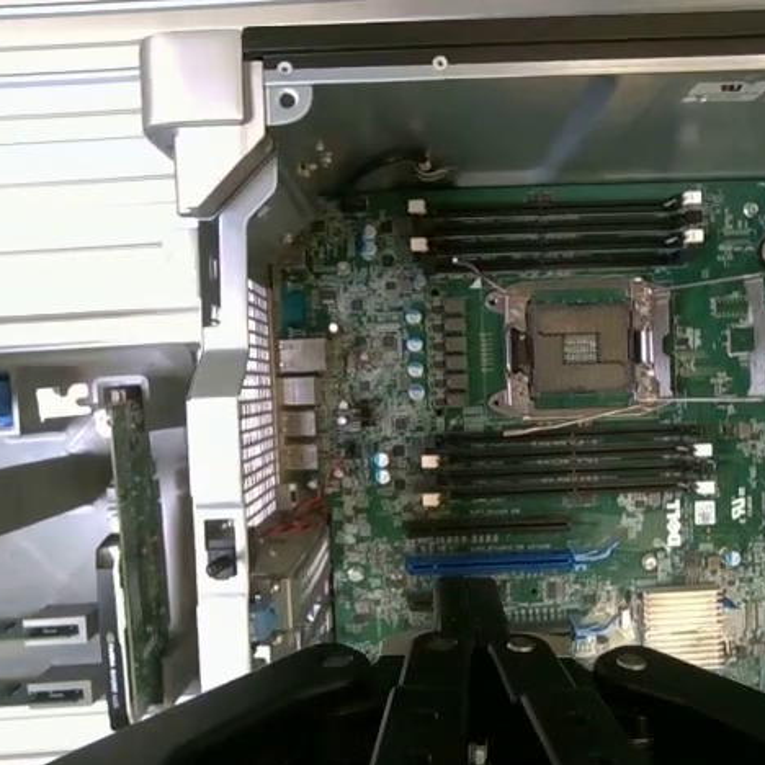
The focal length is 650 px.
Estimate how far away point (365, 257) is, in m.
0.356
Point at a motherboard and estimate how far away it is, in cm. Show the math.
Pixel: (561, 393)
Edges: (554, 186), (557, 634)
Span in pixels = √((557 - 554)² + (634 - 186)²) = 448 px
Physical span ≈ 24.9 cm
Distance = focal length · physical span / span in pixels = 650 · 24.9 / 448 = 36.1 cm
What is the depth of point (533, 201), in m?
0.355
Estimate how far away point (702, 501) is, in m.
0.358
